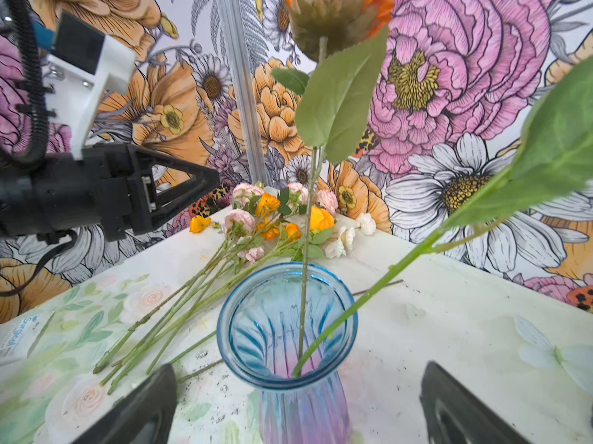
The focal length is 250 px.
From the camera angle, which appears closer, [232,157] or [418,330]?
[418,330]

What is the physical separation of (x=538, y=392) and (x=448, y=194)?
1.040ft

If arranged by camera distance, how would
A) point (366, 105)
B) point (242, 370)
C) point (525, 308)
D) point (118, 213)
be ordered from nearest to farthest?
1. point (242, 370)
2. point (118, 213)
3. point (366, 105)
4. point (525, 308)

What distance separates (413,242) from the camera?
23.44 inches

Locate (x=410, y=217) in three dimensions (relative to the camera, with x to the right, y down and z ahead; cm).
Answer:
(26.5, -0.7, 57.5)

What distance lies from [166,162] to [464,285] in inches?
20.27

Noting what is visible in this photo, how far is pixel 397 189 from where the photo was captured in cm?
57.0

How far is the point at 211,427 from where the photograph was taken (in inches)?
12.27

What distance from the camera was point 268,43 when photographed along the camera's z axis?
660 mm

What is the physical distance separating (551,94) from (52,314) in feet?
2.434

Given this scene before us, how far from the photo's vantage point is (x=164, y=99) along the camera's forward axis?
2.082 ft

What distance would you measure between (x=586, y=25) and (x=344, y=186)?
449 mm

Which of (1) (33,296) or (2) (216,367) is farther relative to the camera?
(1) (33,296)

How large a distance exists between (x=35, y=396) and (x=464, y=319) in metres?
0.684

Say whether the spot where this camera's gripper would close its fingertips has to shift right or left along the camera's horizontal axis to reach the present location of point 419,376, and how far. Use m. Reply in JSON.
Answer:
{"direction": "right", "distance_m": 0.174}

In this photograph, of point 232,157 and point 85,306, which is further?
point 232,157

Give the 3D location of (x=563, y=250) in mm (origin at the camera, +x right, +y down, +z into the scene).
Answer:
(440, 44, 402)

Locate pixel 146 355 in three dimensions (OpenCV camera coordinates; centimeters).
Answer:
(-24.8, 20.7, 40.4)

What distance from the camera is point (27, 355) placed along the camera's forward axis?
0.421 m

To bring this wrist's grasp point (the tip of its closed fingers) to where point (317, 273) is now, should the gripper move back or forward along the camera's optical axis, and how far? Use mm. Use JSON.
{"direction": "forward", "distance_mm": 119}

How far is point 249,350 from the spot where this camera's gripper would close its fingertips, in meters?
0.107

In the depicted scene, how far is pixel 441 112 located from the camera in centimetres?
45.1

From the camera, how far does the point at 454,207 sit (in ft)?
1.627

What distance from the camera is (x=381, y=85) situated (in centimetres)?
50.7

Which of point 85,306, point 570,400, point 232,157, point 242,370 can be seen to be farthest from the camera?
point 232,157

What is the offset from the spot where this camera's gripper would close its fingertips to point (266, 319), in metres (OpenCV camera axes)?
(-0.026, 0.025, 0.124)

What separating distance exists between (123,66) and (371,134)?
0.476m
